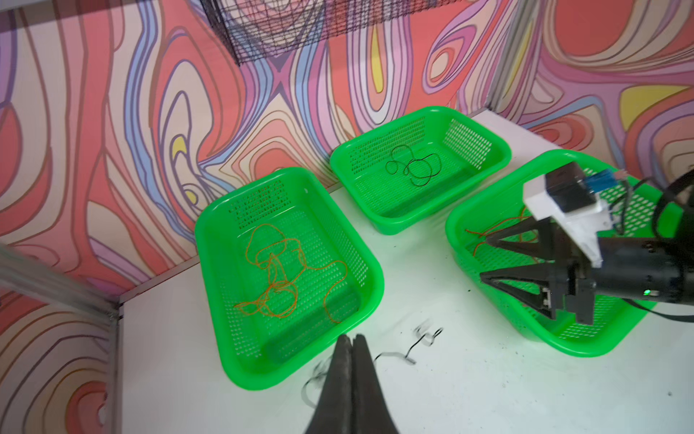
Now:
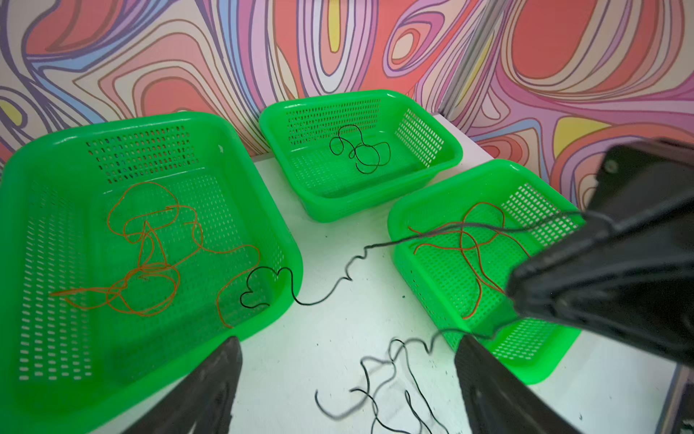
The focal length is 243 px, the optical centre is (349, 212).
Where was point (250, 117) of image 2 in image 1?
[322, 160]
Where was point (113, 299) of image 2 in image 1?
[261, 307]
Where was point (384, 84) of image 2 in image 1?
[426, 101]
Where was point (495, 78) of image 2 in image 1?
[542, 63]
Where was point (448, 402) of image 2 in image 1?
[520, 377]
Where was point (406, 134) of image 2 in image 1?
[453, 141]
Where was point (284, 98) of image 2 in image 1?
[345, 139]
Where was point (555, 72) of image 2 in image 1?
[609, 45]
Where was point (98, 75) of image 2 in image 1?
[231, 161]
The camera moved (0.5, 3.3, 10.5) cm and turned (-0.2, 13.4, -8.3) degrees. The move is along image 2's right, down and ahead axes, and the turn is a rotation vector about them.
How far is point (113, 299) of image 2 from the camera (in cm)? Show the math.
Match in image 1: (261, 307)
Lens distortion: small
Without the rotation = (261, 307) rotated by (0.2, -13.4, 8.3) degrees = (174, 299)
Disparity in x = 174 - 113 = 61 px
Pixels from centre = 174 - 349 = -175 px
Depth = (focal length * move right - pixels from centre * move ahead) / disparity = (243 * 0.5 - (-175) * 10.5) / 61 = (121.5 - (-1837.5)) / 61 = 1959 / 61 = 32.1 cm
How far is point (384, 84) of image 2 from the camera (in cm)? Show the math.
Match in image 1: (426, 101)
Lens distortion: small, but non-square pixels can throw off triangulation
Estimated depth ≈ 62.7 cm
